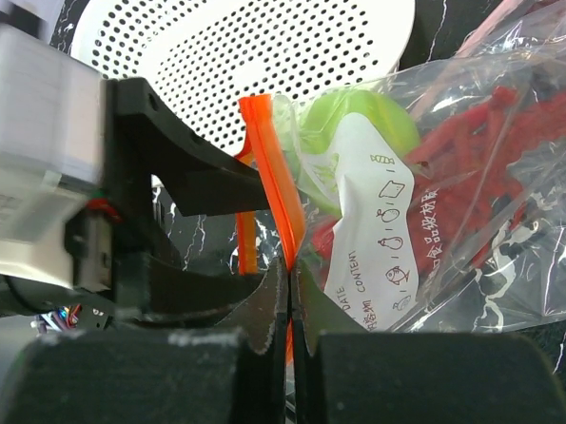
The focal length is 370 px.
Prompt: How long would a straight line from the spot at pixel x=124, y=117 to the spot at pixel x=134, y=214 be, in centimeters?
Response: It comes to 4.0 cm.

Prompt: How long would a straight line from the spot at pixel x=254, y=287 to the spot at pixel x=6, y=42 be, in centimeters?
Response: It comes to 13.0 cm.

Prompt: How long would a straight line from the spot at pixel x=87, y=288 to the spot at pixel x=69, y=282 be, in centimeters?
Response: It comes to 0.6 cm.

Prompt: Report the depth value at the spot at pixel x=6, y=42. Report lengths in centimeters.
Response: Approximately 9.2 cm.

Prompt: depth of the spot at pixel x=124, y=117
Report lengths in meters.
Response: It's about 0.154 m away.

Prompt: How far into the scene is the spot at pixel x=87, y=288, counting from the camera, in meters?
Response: About 0.134 m from the camera.

